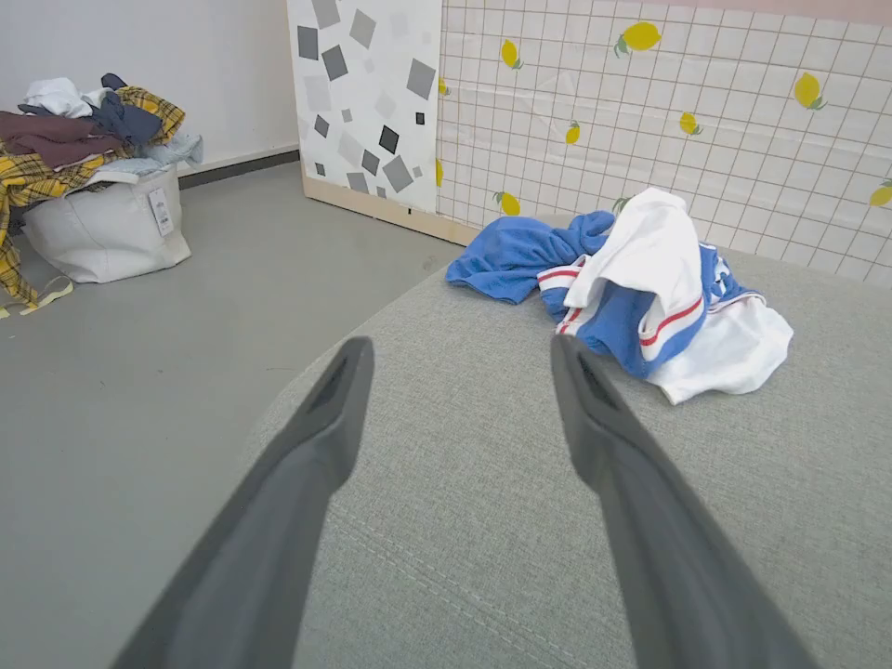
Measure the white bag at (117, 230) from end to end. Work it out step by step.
Physical size ≈ 33.1 cm
Endpoints: (39, 252), (180, 214)
Size in the image = √((180 - 39)² + (252 - 214)²) = 146 px
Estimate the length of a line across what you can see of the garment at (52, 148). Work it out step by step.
Physical size ≈ 10.2 cm
Endpoints: (51, 168), (56, 116)
Size in the image = √((56 - 51)² + (168 - 116)²) = 52 px
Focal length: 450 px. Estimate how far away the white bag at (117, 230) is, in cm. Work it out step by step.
Depth = focal length × physical size / size in the image = 450 × 33.1 / 146 = 102.0 cm
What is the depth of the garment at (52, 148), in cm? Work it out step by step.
Depth = focal length × physical size / size in the image = 450 × 10.2 / 52 = 88.3 cm
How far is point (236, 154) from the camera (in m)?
1.742
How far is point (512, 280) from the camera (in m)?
0.394
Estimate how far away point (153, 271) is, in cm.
115.4
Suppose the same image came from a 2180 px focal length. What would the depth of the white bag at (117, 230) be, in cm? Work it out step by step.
Depth = focal length × physical size / size in the image = 2180 × 33.1 / 146 = 494.2 cm
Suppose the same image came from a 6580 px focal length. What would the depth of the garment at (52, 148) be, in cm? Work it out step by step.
Depth = focal length × physical size / size in the image = 6580 × 10.2 / 52 = 1290.7 cm
